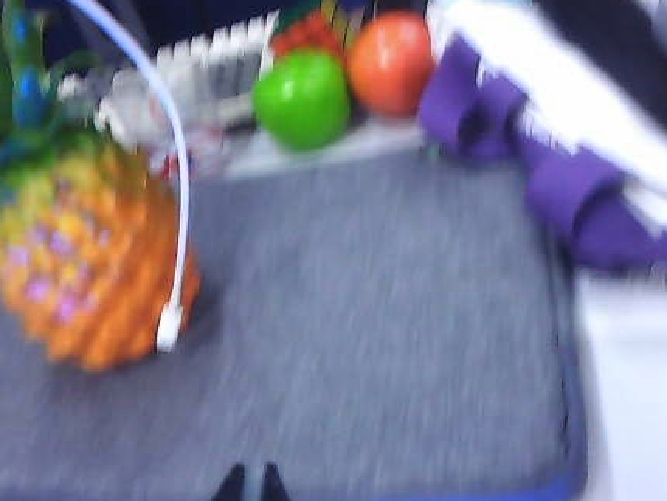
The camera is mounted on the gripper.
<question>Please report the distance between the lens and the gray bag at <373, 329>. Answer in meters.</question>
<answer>0.344 meters</answer>
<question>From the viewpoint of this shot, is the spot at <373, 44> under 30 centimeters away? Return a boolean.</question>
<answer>false</answer>
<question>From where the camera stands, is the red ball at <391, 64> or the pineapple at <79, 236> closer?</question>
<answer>the pineapple</answer>
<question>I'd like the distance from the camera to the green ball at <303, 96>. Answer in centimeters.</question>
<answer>53.9 centimeters</answer>
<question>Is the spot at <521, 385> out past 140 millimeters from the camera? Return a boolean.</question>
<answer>true</answer>
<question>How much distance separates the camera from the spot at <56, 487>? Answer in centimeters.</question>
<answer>32.2 centimeters</answer>
